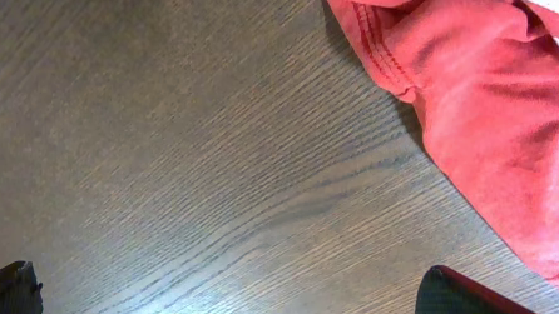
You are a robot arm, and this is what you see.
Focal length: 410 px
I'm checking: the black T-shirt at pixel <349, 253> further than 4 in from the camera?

This photo doesn't show any black T-shirt.

Can you see whether the surface at <473, 9> or the surface at <302, 128> is farther from the camera? Answer in a sentence.

The surface at <302, 128> is farther.

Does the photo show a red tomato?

No

What's the range from the camera to the surface at <448, 14>, in inches? Answer in a sentence.

I'd estimate 7 in.

